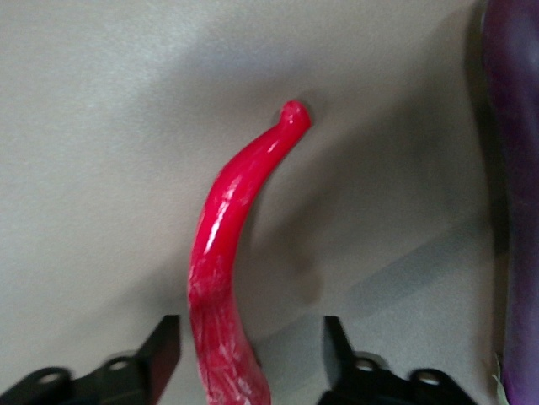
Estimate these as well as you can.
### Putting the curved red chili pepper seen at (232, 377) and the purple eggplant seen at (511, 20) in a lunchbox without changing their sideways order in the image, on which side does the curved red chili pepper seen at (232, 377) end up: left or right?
Left.

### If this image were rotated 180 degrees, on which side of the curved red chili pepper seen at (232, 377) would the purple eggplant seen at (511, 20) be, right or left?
Left.

